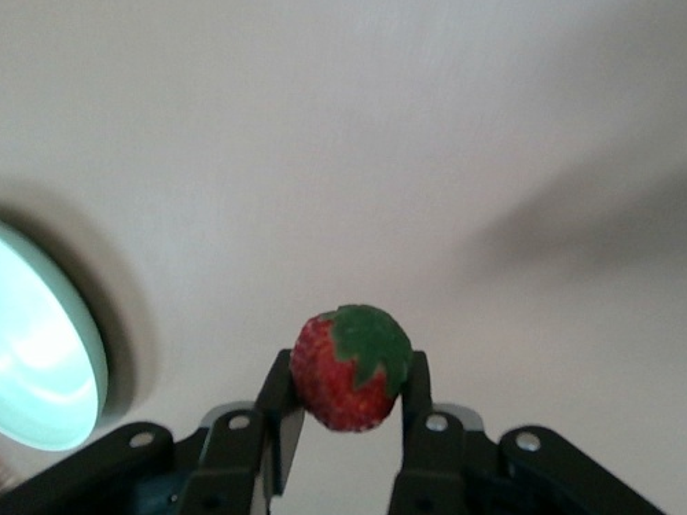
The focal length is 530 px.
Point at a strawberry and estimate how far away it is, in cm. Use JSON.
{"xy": [351, 355], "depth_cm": 13.8}
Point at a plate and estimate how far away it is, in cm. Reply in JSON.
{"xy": [26, 365], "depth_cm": 39.0}
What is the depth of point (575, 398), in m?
0.241
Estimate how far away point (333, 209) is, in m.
0.256
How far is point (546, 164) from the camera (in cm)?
21.2
